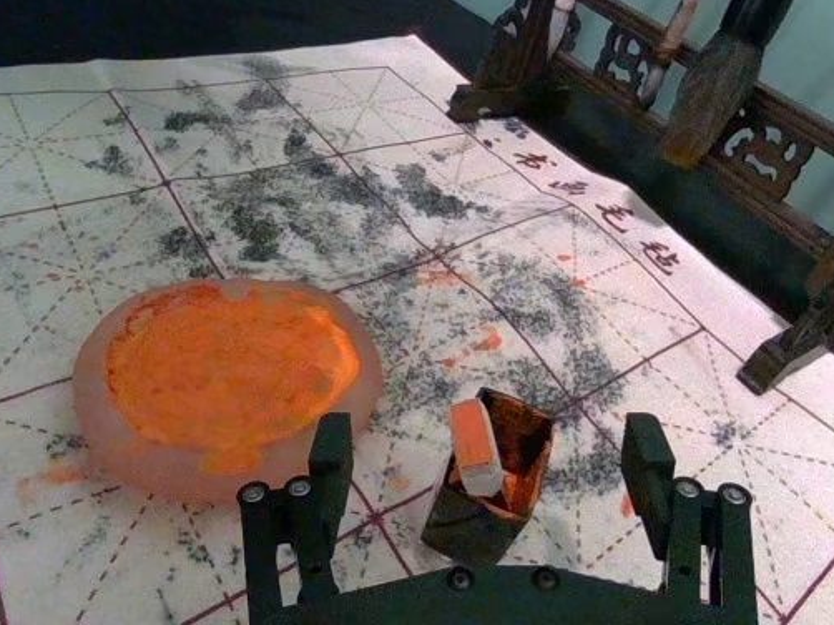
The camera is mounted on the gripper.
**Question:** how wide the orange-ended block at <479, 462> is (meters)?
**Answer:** 0.011 meters

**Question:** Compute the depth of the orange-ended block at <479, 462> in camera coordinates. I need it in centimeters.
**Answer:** 16.8 centimeters

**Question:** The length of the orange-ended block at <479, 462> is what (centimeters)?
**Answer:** 2.6 centimeters

